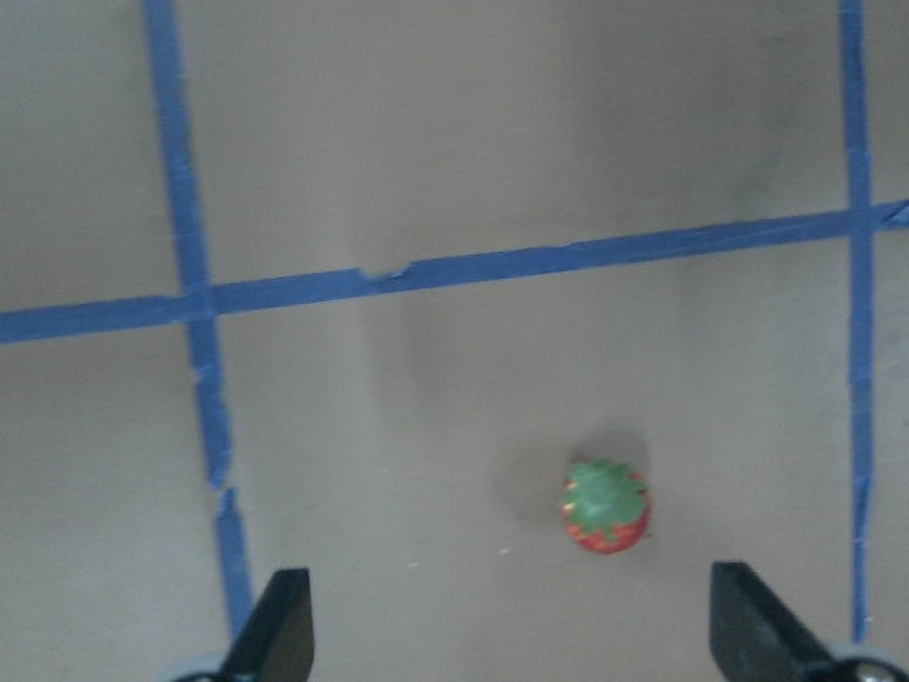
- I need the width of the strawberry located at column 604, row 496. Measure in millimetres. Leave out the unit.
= 29
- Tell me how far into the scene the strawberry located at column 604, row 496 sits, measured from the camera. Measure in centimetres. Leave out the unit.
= 21.9
